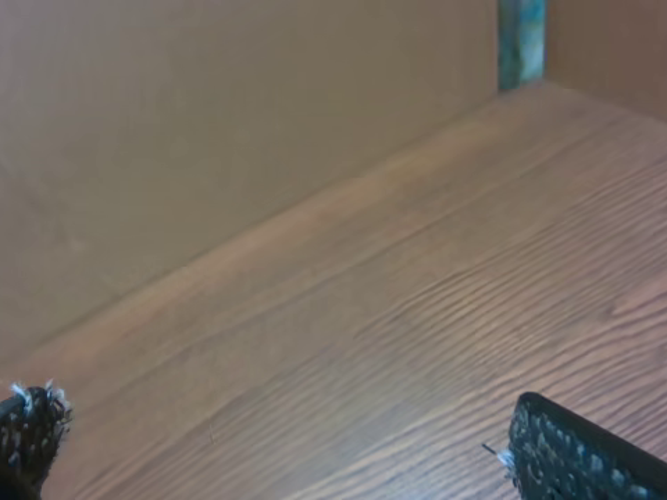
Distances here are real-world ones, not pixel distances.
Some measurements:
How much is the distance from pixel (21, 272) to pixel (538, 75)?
roughly 813 mm
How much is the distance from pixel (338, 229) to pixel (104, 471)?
roughly 395 mm
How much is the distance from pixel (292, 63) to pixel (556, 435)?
roughly 568 mm
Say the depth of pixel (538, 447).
I'd estimate 89 mm.
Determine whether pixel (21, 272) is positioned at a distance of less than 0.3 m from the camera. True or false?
false
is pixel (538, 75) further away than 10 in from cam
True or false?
true
